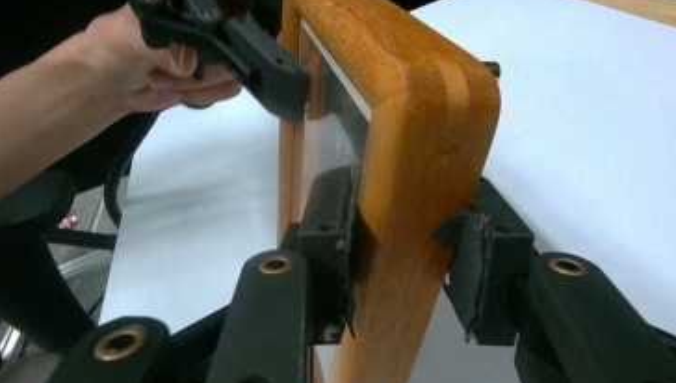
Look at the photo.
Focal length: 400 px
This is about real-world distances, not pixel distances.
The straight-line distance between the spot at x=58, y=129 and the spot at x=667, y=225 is 38.3 centimeters.
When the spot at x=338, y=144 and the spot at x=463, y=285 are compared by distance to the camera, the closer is the spot at x=463, y=285.
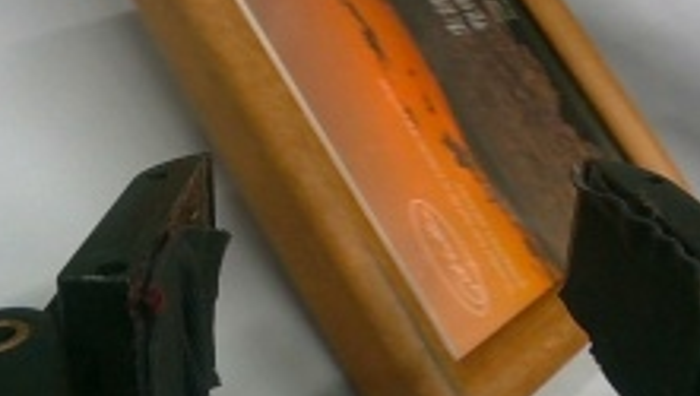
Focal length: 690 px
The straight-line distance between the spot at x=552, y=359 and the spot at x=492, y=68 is 7.7 centimeters.
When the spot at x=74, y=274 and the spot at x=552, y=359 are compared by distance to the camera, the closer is the spot at x=74, y=274.
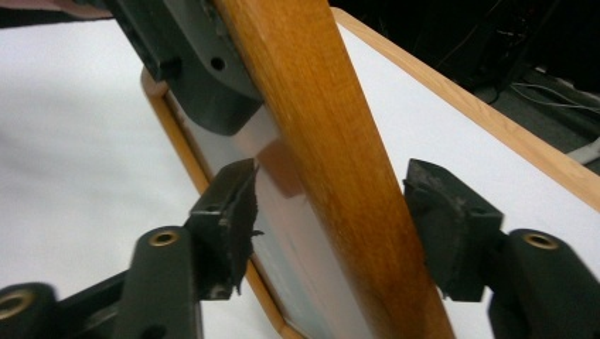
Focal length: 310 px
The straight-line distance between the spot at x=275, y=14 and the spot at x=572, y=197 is 35.5 centimeters.
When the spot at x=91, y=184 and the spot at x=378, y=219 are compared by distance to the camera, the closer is the spot at x=378, y=219.
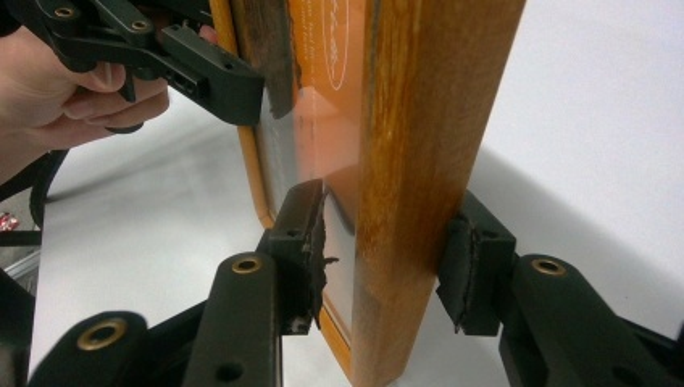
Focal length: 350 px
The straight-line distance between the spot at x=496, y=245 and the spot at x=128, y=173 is 32.1 centimeters.
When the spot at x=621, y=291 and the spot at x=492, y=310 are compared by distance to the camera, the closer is the spot at x=492, y=310.
